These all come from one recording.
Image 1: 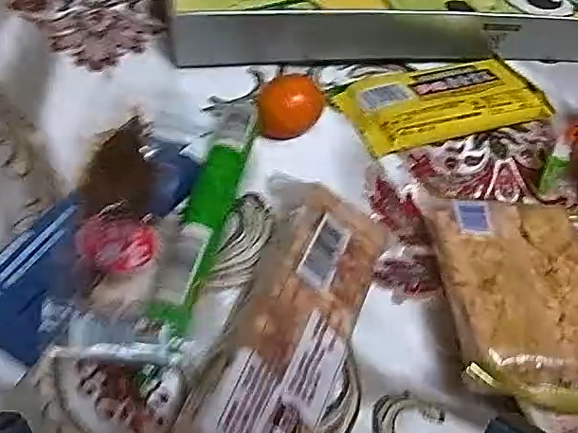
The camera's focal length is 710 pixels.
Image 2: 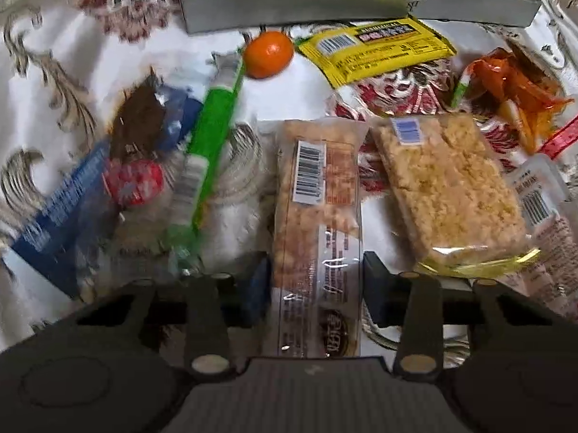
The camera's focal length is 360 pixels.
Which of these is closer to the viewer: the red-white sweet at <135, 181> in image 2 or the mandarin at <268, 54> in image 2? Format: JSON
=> {"estimate": "red-white sweet"}
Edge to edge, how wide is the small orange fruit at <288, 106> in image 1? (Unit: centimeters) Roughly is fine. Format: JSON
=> {"estimate_cm": 3}
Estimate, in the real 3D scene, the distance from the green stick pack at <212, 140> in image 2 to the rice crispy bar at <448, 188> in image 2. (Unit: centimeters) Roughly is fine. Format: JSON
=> {"estimate_cm": 13}
